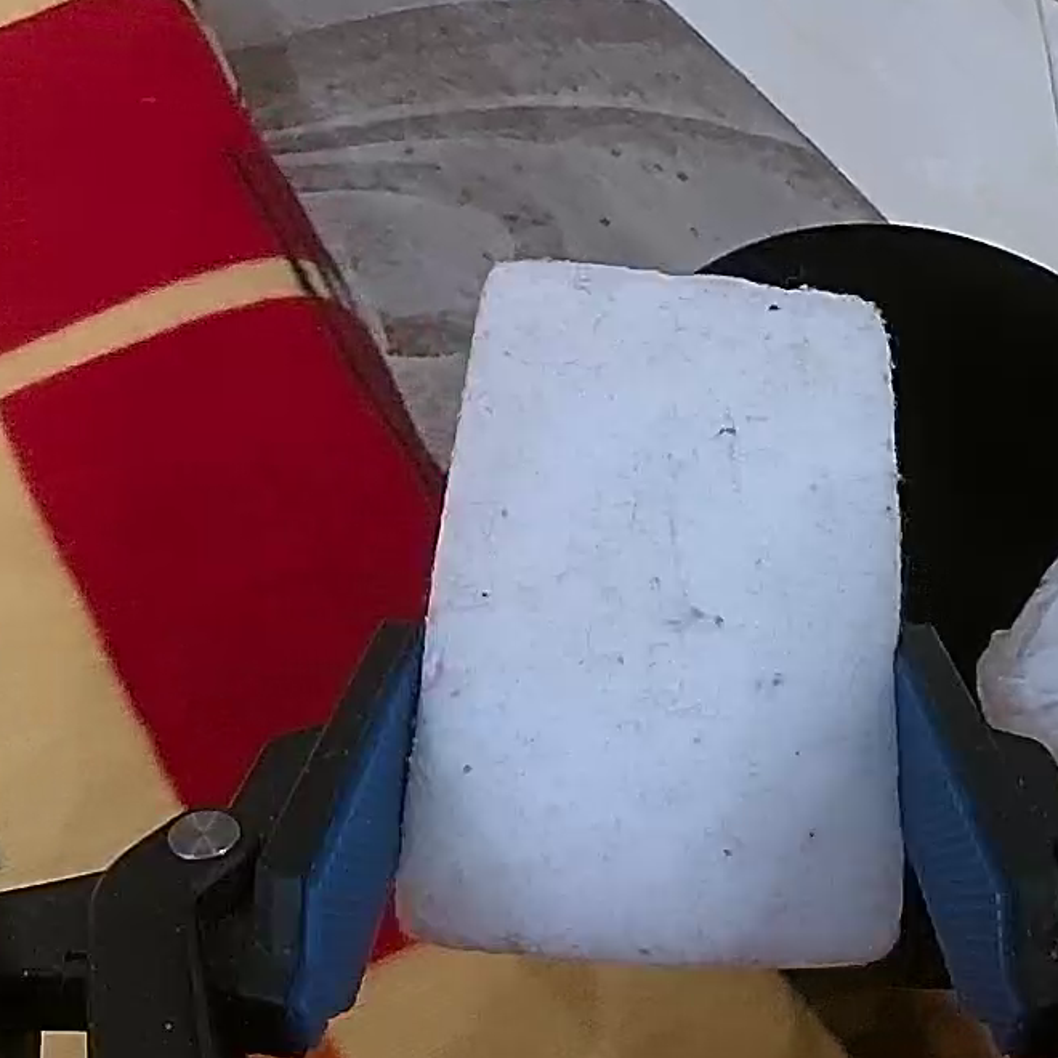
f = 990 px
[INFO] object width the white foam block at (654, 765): 54 millimeters
